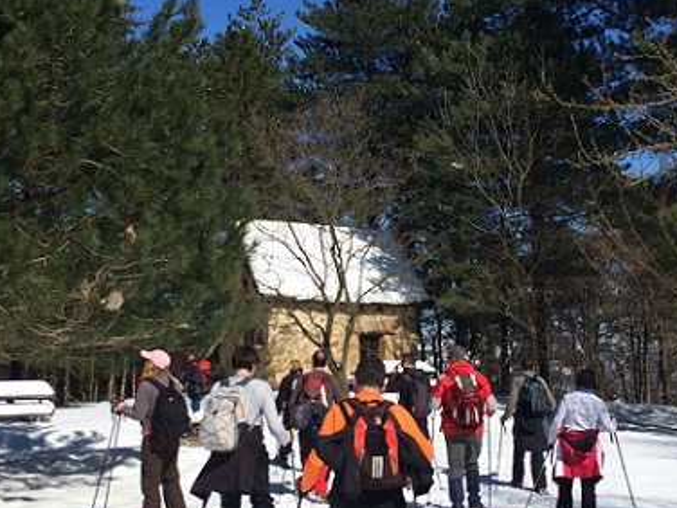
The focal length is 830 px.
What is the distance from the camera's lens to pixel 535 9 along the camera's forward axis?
2684 cm

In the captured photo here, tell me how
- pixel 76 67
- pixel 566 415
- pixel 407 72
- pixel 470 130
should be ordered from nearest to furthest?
pixel 566 415 → pixel 76 67 → pixel 470 130 → pixel 407 72

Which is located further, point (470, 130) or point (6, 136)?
point (470, 130)

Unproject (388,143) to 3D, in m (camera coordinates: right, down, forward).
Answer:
(1.87, -4.19, 31.45)

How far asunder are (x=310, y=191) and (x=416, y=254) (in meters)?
6.34

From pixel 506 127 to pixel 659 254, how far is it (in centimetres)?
976

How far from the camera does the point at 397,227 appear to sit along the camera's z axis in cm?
3159

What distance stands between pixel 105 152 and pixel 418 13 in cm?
2722

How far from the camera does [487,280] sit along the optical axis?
27045mm

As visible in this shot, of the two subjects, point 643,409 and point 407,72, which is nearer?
point 643,409

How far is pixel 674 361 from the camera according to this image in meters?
36.1

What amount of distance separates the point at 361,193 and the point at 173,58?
15.9m

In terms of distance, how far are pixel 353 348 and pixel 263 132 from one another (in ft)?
27.1

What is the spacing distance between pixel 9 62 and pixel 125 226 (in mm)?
2437

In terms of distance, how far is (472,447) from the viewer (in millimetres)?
8759

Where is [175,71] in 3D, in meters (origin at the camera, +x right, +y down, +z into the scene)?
(-2.22, -2.48, 11.31)

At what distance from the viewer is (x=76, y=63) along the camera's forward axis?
9857 mm

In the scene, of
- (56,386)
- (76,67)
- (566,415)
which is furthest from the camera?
(56,386)

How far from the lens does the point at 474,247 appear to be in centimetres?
2848

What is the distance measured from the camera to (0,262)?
8977mm

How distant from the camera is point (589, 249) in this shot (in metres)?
22.4

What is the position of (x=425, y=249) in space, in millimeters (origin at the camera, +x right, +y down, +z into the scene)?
(3213, -163, 30474)

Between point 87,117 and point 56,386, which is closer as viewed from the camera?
point 87,117
